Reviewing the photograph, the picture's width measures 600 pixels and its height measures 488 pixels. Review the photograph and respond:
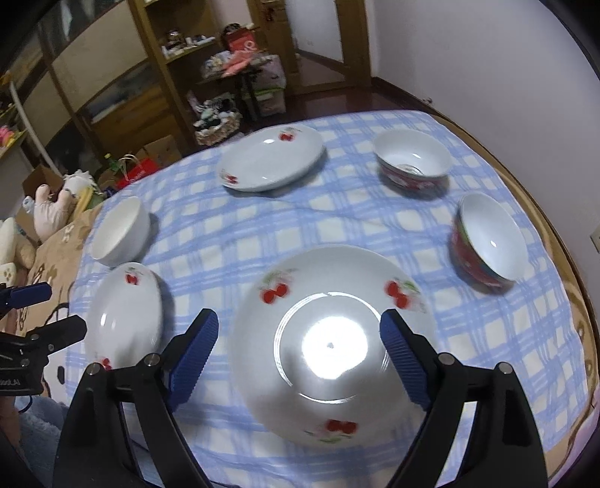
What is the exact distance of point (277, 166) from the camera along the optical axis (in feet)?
1.210

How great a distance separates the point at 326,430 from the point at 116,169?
1343 millimetres

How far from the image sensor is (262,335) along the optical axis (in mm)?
208

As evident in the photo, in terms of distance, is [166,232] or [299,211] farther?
[166,232]

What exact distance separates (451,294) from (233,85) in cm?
167.1

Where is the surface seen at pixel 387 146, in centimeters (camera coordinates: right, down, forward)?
(12.6, -14.8, 29.4)

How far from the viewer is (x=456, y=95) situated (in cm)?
86.7

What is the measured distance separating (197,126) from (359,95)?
1.327m

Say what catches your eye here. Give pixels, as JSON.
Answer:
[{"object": "round tabletop", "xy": [513, 338]}]

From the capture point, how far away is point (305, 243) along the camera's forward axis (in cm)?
25.9

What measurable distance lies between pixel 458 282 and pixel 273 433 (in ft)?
0.777

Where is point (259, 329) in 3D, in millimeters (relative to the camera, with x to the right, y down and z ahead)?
(-39, 77, 210)

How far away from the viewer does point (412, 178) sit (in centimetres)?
24.1

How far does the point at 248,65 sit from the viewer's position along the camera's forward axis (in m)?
0.854

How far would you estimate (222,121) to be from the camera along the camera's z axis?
111.3 centimetres

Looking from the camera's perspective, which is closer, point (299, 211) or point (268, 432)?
point (268, 432)

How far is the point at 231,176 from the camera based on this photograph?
0.370 meters
